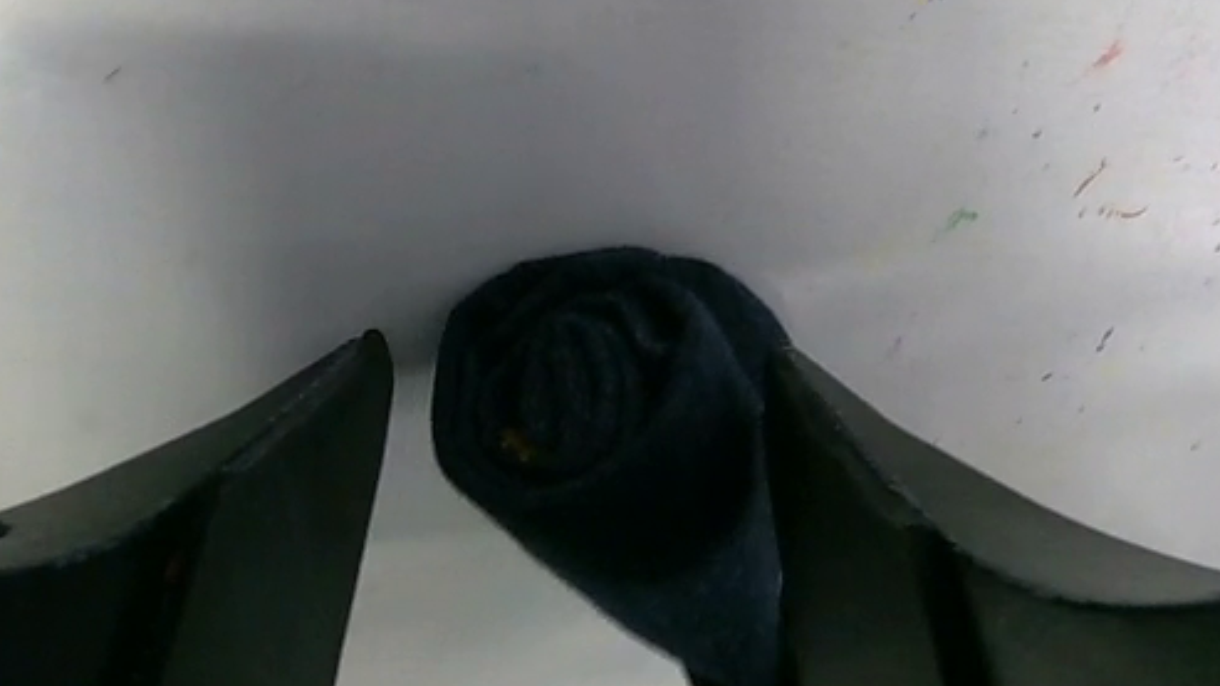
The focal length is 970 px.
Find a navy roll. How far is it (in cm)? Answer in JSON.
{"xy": [597, 409], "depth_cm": 14.0}
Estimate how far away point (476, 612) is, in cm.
19.7
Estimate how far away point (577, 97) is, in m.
0.142
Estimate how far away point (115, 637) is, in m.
0.070
